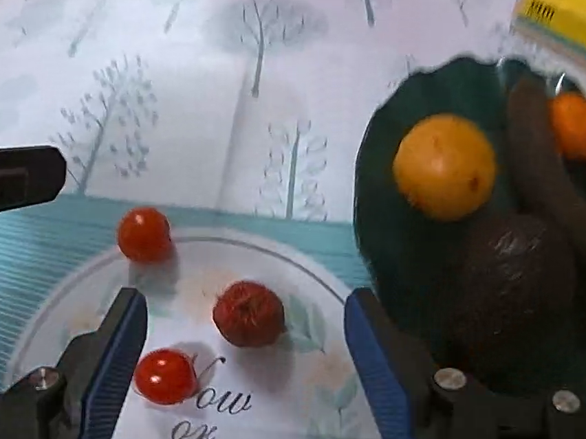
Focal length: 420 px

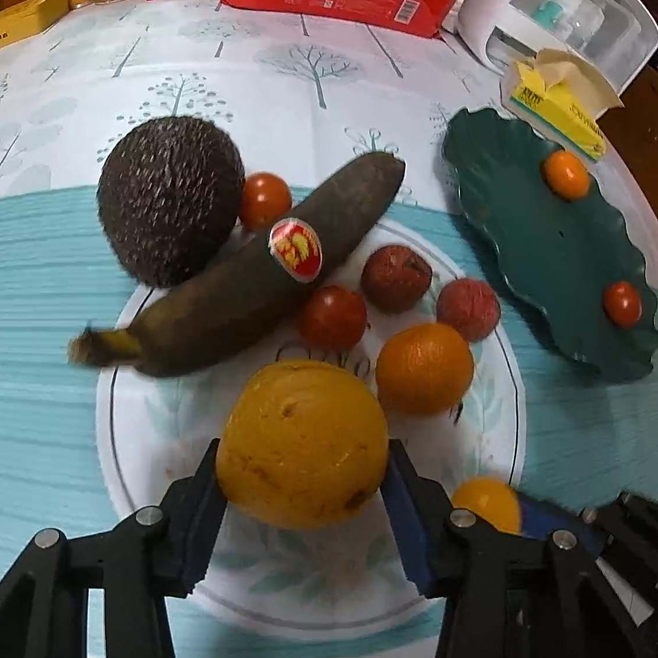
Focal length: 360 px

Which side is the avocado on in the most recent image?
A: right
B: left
B
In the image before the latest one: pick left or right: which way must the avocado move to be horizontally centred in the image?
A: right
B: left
B
